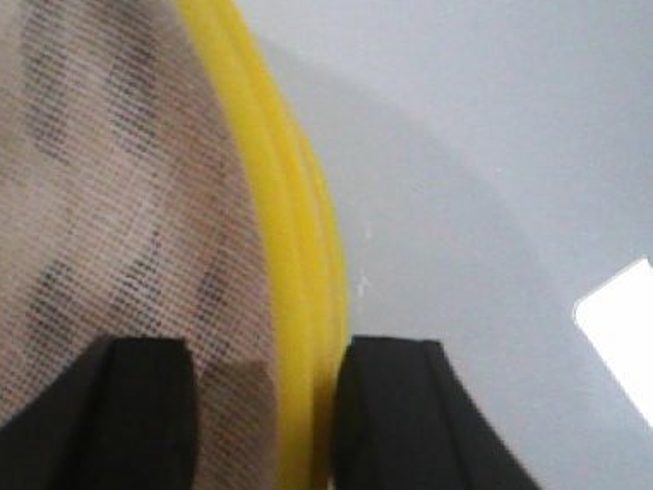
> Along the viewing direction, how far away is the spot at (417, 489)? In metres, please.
0.083 metres from the camera.
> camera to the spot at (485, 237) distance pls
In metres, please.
That's 0.233 metres.
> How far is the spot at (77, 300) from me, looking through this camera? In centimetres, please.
It's 16.0 centimetres away.
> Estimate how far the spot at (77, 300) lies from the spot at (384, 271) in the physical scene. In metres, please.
I'd say 0.097 metres.
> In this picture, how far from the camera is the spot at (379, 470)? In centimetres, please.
Roughly 8.6 centimetres.
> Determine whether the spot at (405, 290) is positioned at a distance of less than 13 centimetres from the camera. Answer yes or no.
No
